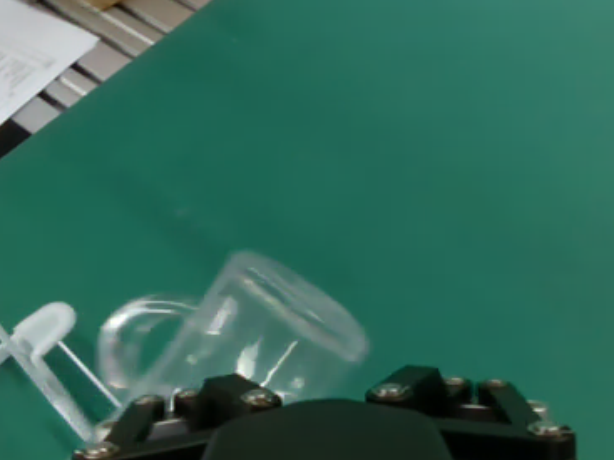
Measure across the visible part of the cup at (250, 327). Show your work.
True size ≈ 17.7 cm
Opposite edges: (102, 327), (360, 327)
Size in the image = 360 − 102 = 258 px
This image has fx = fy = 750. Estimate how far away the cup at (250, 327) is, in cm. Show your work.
Depth = focal length × true size ÷ size in the image = 750 × 17.7 ÷ 258 = 51.5 cm
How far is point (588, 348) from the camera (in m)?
0.494
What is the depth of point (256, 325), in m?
0.511
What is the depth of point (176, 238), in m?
0.562
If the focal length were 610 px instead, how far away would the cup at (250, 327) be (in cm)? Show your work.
Depth = focal length × true size ÷ size in the image = 610 × 17.7 ÷ 258 = 41.8 cm
